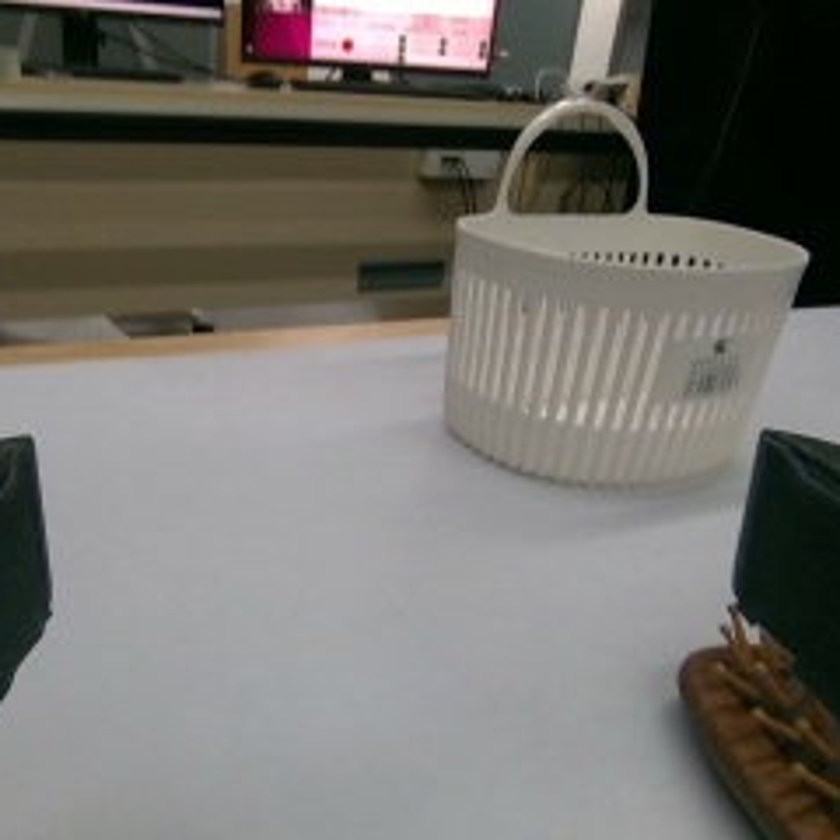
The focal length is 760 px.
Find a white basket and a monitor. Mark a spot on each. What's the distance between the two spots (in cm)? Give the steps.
White basket: at (617, 309), depth ≈ 29.7 cm
Monitor: at (358, 36), depth ≈ 175.5 cm
Offset in the image plane ≈ 84.7 cm
Depth offset = 175.5 - 29.7 = 145.8 cm
Distance = √(offset in the image plane² + depth offset²) = √(84.7² + 145.8²) = 168.6 cm
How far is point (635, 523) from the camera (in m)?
0.32
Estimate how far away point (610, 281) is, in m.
0.29
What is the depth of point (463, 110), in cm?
157.9
